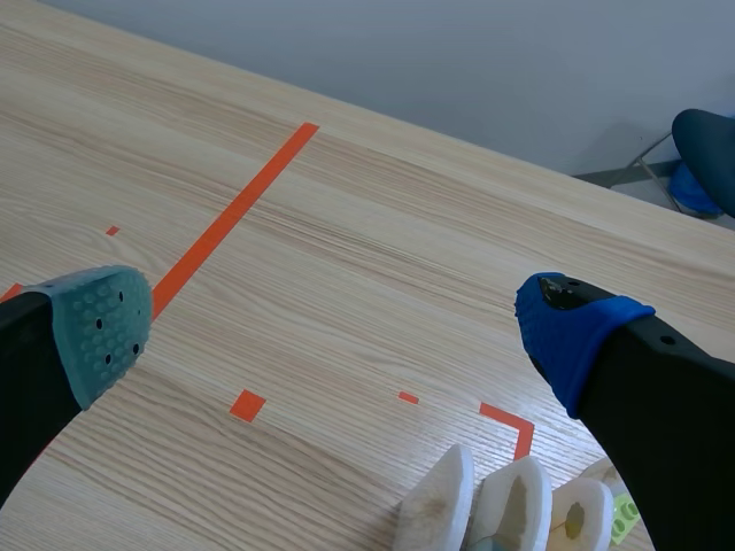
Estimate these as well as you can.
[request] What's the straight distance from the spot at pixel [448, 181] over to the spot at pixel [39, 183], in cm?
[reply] 41.3 cm.
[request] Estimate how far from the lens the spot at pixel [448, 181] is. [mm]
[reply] 497 mm.
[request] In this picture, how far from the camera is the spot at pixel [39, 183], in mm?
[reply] 432 mm.
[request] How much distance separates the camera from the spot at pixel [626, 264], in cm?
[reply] 45.0 cm.
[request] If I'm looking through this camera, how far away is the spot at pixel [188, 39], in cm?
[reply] 91.5 cm.
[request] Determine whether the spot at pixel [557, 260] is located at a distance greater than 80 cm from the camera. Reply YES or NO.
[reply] NO.
